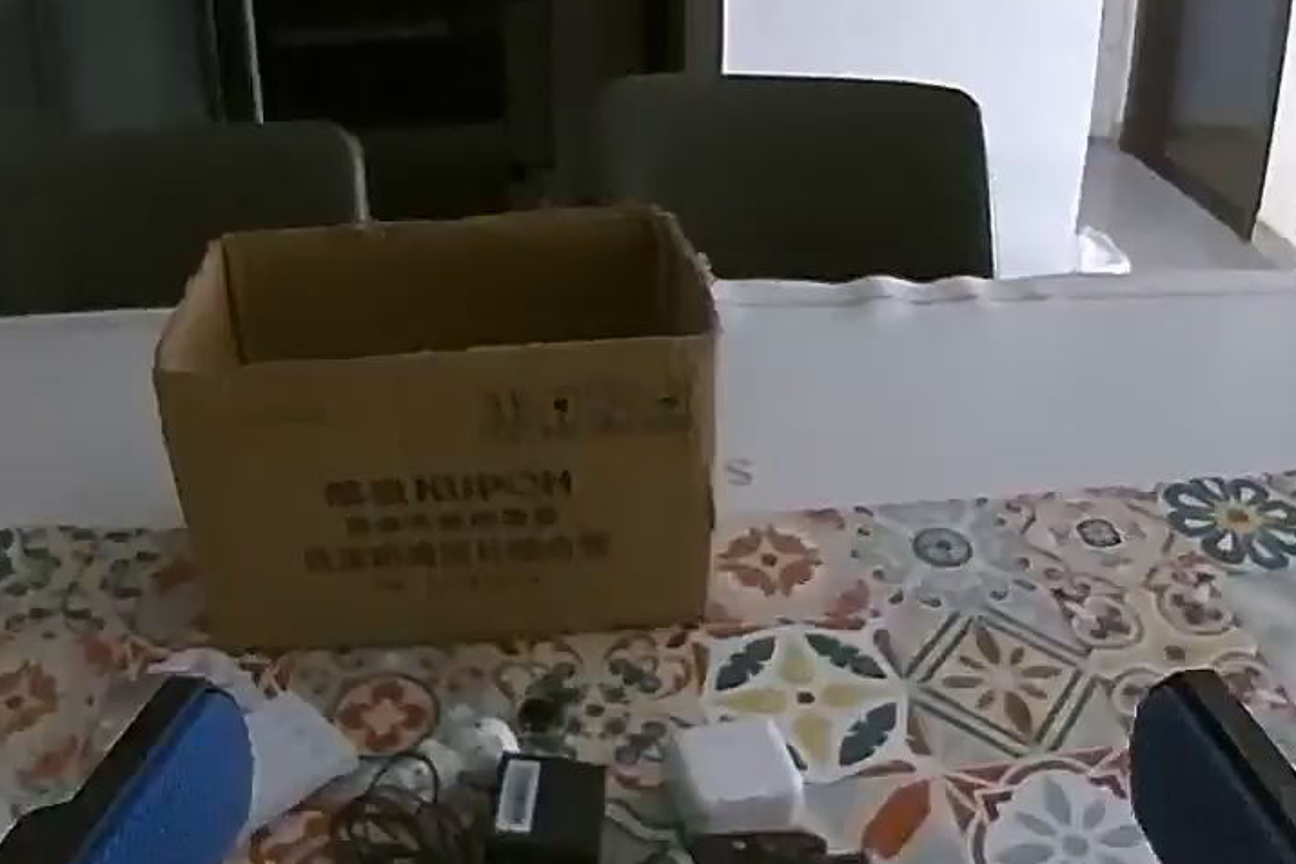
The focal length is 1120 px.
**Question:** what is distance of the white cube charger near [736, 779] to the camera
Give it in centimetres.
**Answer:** Looks like 39.4 centimetres.

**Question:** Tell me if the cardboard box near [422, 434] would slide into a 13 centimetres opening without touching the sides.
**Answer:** No.

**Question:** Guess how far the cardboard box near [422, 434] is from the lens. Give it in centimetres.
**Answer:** I'd estimate 43.6 centimetres.

